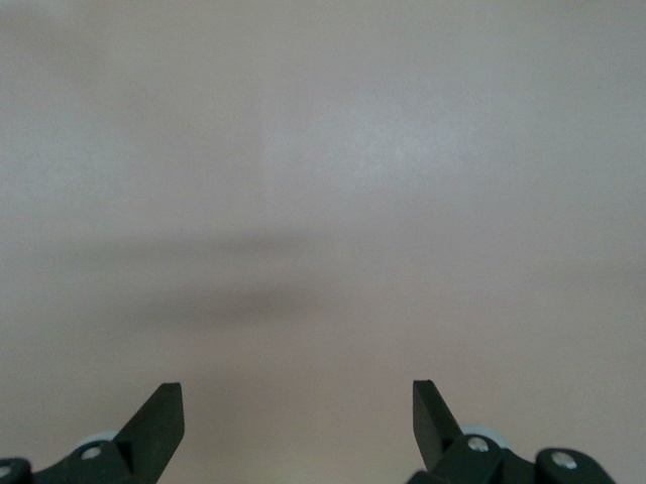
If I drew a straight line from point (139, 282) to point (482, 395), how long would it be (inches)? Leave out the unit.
22.5
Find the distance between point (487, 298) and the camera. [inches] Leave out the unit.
23.8
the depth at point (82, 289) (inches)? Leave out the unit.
23.5
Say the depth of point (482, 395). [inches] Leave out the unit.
24.7
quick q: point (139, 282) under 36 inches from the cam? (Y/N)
Y
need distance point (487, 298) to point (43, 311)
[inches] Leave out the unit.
27.1
